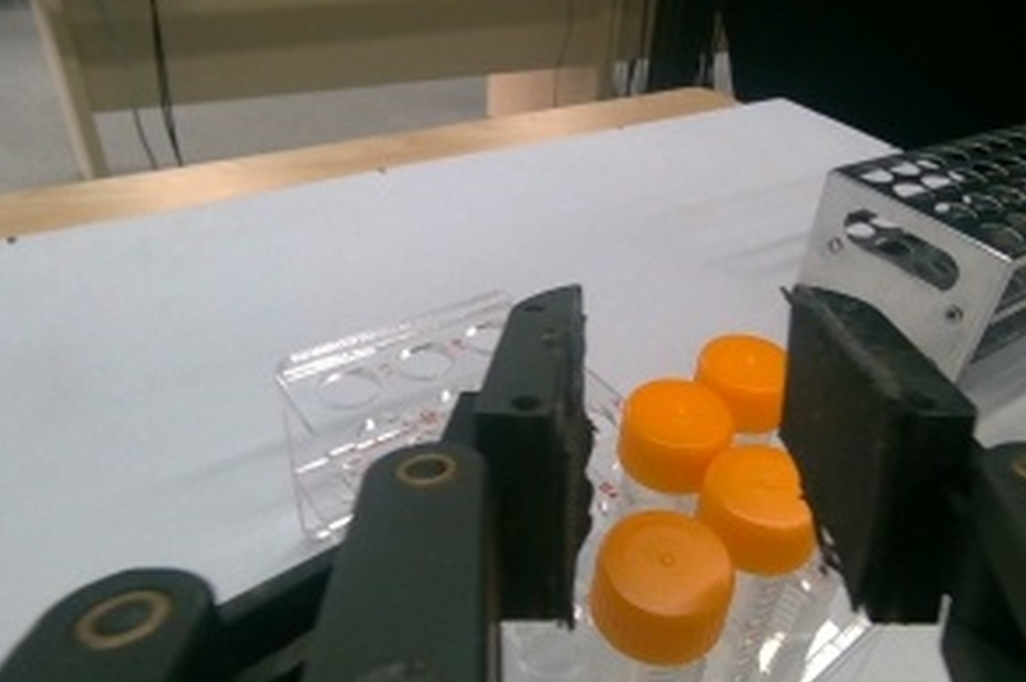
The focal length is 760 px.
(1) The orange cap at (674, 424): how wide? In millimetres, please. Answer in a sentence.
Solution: The real-world width of the orange cap at (674, 424) is close to 19mm.
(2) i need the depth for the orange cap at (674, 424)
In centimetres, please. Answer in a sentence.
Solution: From where the picture was taken, the orange cap at (674, 424) is about 13.8cm away.
